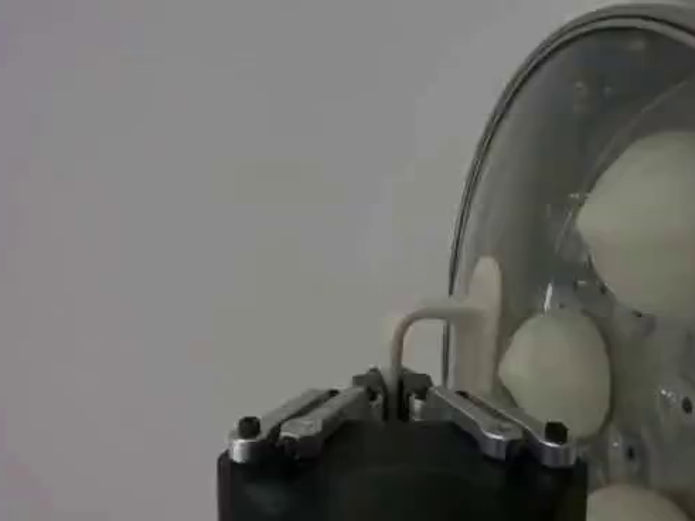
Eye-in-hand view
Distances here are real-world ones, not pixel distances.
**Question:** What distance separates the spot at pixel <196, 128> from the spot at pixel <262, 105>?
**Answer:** Roughly 6.9 centimetres.

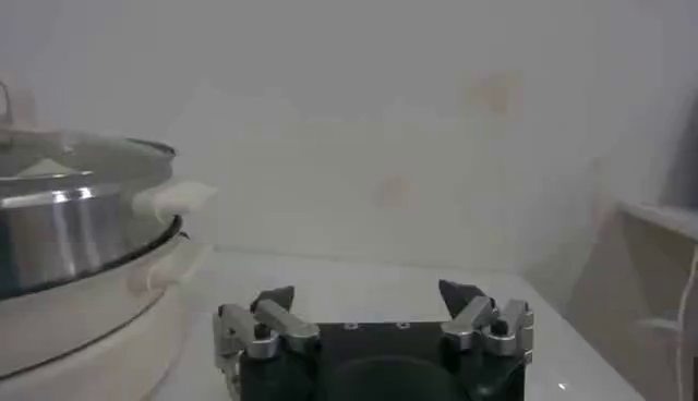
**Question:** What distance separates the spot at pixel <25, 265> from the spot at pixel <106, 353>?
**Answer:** Roughly 9.5 centimetres.

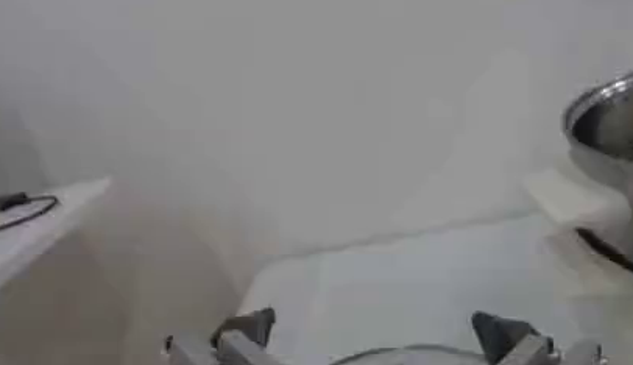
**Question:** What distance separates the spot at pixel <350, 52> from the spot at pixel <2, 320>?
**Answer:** Roughly 82.8 centimetres.

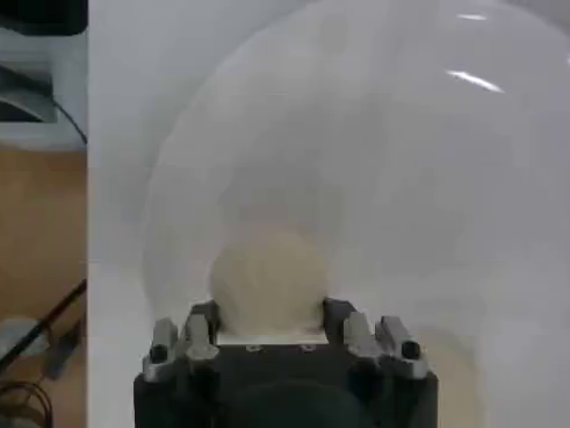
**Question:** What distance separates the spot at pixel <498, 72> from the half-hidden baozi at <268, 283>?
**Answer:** Roughly 18.2 centimetres.

